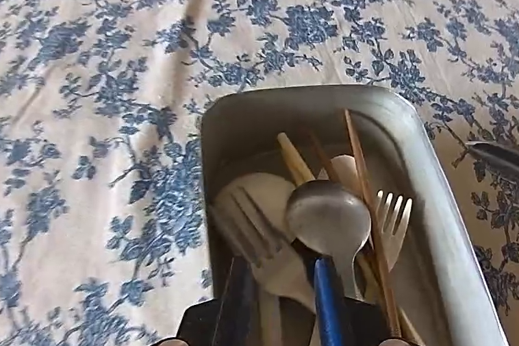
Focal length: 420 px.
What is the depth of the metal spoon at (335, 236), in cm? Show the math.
Physical size ~ 3.6 cm
Opposite edges: (317, 252), (367, 208)
Size in the image = sqrt((367 - 317)**2 + (252 - 208)**2) = 67 px
Depth = focal length * physical size / size in the image = 420 * 3.6 / 67 = 22.6 cm
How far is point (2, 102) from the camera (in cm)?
28.9
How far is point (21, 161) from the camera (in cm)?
25.8
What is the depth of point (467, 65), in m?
0.351
